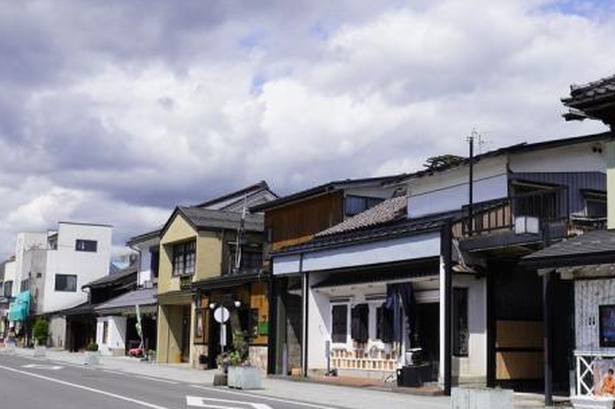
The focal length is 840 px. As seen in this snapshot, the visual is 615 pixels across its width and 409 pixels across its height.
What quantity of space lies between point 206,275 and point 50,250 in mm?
42227

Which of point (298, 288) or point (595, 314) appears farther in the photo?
point (298, 288)

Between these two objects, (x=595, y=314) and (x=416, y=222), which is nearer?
(x=595, y=314)

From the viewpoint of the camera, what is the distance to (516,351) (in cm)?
2467

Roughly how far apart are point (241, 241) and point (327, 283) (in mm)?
15382

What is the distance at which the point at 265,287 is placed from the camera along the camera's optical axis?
123 feet

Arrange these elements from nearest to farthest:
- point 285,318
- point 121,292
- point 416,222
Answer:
point 416,222
point 285,318
point 121,292

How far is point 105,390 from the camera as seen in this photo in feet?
81.4

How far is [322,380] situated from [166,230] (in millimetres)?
20903

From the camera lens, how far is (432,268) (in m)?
25.3

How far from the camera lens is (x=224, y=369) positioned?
105ft

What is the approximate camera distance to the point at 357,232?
3121 centimetres

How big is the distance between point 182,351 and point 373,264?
76.3ft

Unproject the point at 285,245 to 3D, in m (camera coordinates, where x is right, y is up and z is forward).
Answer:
(-0.95, -1.94, 40.33)

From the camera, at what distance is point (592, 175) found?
2737 centimetres

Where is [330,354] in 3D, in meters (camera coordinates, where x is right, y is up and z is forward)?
(0.89, -5.59, 31.58)

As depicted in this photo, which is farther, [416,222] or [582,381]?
[416,222]

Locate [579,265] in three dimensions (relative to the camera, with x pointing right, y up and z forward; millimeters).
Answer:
(6117, -1396, 18380)

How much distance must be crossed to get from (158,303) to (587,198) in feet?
96.7

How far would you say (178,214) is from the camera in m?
47.6

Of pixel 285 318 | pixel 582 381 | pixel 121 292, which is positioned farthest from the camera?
pixel 121 292

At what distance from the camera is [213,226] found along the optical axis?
45577 mm

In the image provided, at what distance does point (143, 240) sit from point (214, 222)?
1331 cm
